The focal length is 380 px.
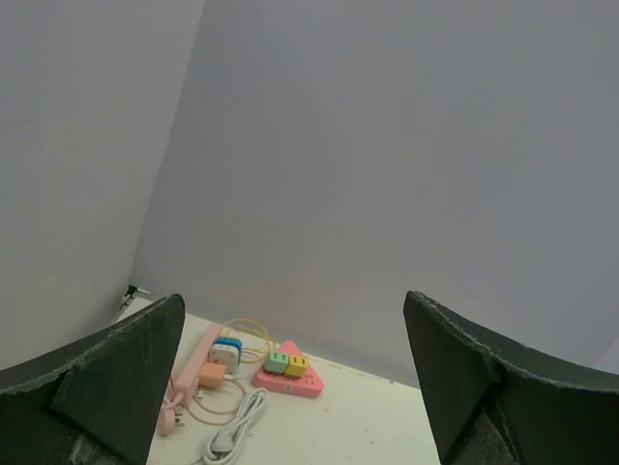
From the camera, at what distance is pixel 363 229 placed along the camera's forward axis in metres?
0.839

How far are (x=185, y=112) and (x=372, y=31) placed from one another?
1.292 feet

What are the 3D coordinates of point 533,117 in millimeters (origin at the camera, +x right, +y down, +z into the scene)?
(437, -236, 749)

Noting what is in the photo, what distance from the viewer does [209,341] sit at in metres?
0.756

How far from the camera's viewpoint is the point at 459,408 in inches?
3.85

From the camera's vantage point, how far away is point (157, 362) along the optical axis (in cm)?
12.0

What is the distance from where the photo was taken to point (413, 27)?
690mm

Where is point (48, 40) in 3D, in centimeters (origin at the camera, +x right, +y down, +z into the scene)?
(-24.9, -18.2, 34.7)

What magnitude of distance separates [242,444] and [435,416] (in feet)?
2.039

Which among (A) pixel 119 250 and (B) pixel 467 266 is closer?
(A) pixel 119 250

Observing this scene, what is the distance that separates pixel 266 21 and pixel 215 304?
0.620 meters

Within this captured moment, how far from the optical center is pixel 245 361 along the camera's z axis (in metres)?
0.811

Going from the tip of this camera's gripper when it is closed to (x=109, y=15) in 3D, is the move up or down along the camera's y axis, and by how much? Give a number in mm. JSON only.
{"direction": "up", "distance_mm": 275}

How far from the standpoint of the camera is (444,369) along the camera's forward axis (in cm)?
10.8

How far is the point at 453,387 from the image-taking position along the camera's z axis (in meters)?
0.102

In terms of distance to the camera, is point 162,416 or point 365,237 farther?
point 365,237

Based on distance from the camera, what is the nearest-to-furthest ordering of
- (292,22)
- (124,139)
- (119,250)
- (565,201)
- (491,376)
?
(491,376) → (124,139) → (292,22) → (119,250) → (565,201)

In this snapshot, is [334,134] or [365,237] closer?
[334,134]

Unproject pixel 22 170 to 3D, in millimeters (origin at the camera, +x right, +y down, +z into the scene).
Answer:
(-295, -66, 375)

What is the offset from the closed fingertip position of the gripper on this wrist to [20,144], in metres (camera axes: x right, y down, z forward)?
(-0.277, -0.112, 0.212)

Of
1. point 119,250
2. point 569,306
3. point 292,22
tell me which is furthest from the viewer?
point 569,306

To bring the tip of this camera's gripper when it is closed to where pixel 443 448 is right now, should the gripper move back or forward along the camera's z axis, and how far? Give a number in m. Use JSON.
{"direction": "back", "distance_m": 0.039}

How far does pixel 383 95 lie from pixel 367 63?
0.067m

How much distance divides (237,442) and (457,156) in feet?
2.239

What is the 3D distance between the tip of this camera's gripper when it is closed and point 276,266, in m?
0.732

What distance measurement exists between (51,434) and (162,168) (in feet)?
2.595

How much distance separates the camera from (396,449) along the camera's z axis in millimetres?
757
